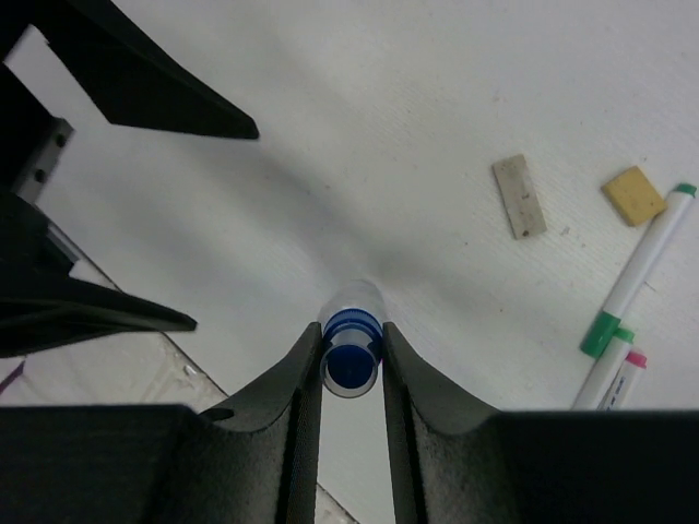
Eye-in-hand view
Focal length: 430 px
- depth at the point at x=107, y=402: 38.3cm.
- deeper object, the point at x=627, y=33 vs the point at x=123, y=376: The point at x=123, y=376.
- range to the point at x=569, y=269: 28.7cm.
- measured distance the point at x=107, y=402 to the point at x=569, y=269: 39.9cm.
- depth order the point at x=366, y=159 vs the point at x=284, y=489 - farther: The point at x=366, y=159.
